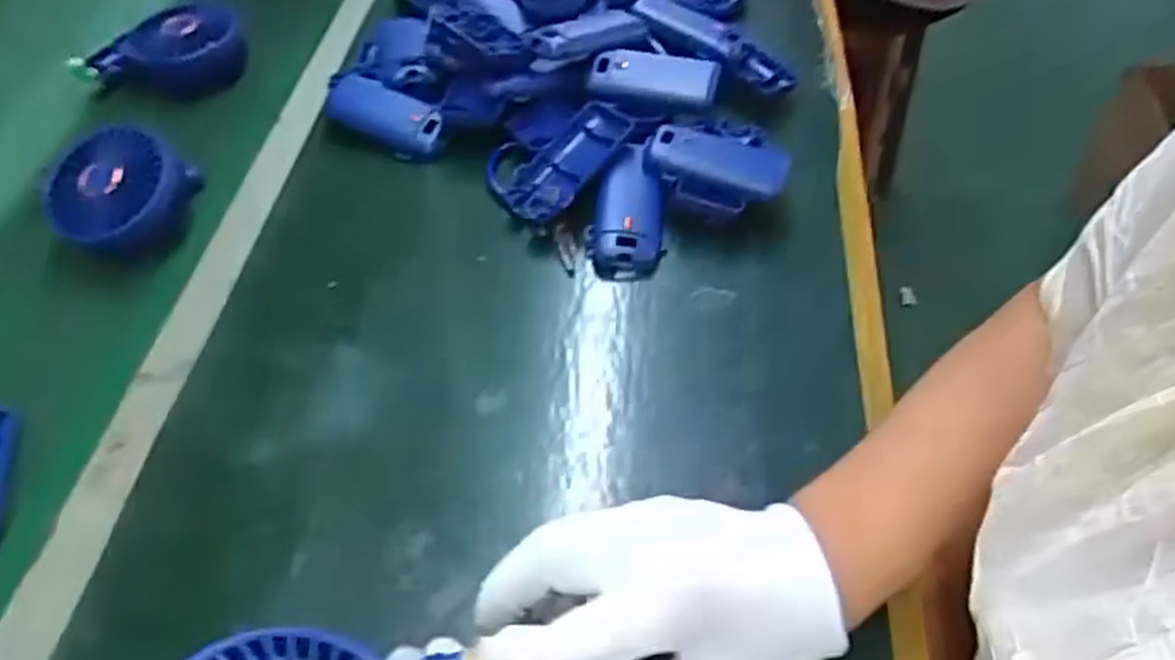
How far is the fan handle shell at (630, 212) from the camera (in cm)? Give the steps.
Edge pixels: (628, 145), (628, 281)
Real size ~ 8.9 cm
Size in pixels = 281 - 145 = 136 px
Focal length ~ 870 px
Depth = focal length * real size / size in pixels = 870 * 8.9 / 136 = 56.9 cm
